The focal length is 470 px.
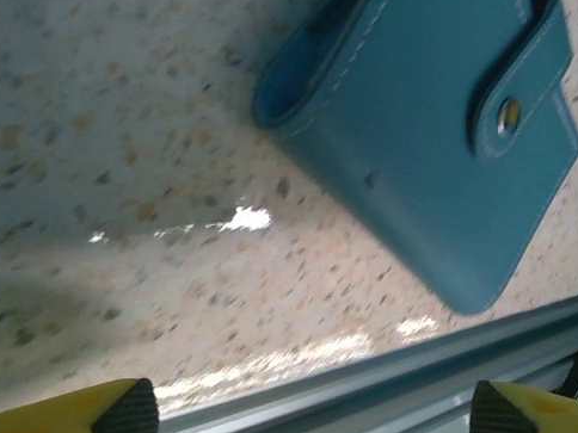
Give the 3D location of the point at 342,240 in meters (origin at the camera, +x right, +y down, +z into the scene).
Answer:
(0.015, 0.007, 0.131)

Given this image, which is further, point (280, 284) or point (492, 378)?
point (492, 378)

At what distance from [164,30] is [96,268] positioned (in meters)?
0.048

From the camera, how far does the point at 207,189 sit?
0.102 meters

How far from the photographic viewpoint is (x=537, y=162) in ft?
0.448

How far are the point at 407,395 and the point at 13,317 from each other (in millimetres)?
157

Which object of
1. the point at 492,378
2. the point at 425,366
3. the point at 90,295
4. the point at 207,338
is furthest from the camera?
the point at 492,378

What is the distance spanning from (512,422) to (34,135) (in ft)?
0.306

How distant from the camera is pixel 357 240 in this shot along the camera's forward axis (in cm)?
13.4

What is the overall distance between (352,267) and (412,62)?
64 mm

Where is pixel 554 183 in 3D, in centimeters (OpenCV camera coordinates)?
(8.7, -1.1, 14.8)

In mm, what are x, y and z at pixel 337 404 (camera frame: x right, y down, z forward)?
(18, 70, 170)

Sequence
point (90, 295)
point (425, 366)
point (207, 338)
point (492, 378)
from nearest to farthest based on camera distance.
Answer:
point (90, 295) < point (207, 338) < point (425, 366) < point (492, 378)

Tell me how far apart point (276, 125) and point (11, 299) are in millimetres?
60

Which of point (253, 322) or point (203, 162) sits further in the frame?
point (253, 322)

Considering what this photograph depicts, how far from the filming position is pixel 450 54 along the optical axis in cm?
10.0

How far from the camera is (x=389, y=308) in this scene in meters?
0.156

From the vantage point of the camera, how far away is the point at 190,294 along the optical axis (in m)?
0.111

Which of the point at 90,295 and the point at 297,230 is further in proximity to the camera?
the point at 297,230

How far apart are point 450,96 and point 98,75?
2.87 inches

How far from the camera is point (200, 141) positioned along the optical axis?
0.317 ft

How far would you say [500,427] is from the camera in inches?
3.04

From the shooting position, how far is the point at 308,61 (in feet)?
0.307
